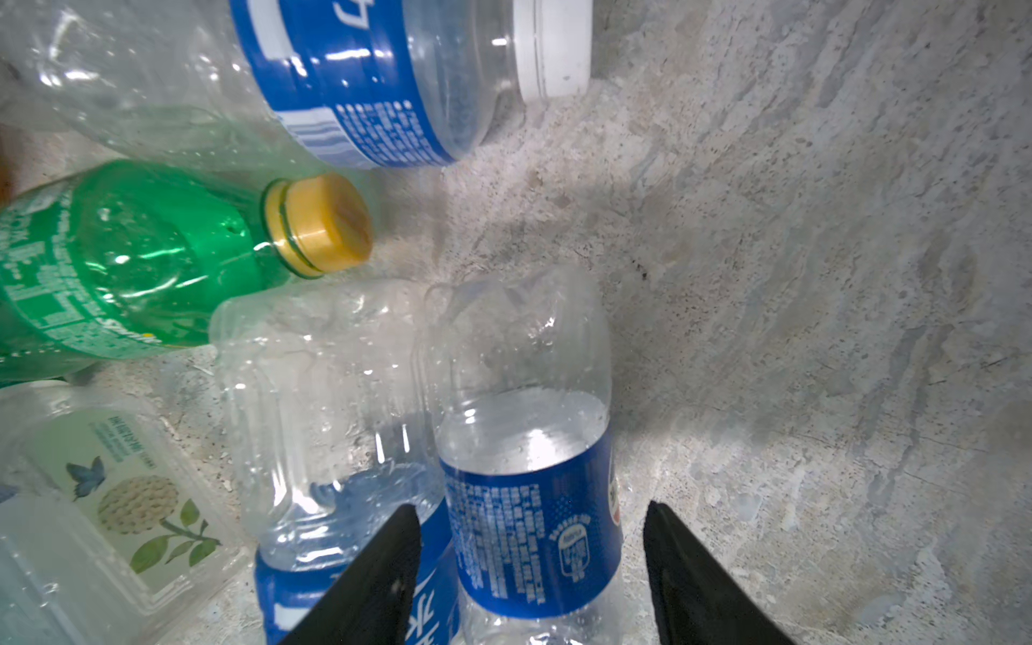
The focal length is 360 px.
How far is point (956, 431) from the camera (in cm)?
13.1
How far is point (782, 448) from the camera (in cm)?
14.0
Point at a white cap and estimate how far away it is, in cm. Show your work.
Pixel: (550, 23)
Edges: (515, 51), (590, 51)
Apparent size = 590 - 515 = 75 px
True size: about 2.0 cm
Distance = focal length * true size / apparent size = 360 * 2.0 / 75 = 9.6 cm
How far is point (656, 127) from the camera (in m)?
0.135
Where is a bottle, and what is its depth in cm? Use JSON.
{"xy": [134, 243], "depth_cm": 10.6}
